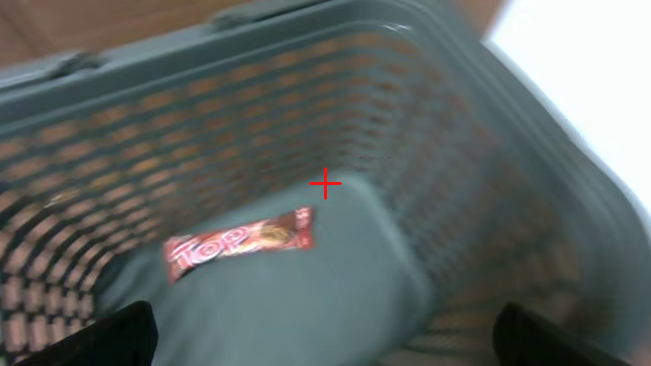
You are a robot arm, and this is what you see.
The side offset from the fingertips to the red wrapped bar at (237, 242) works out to 101 mm left.
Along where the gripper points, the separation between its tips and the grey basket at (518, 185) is 158 mm.
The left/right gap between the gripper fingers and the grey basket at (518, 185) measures 138 mm right.
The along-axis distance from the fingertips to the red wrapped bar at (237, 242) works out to 275 mm.
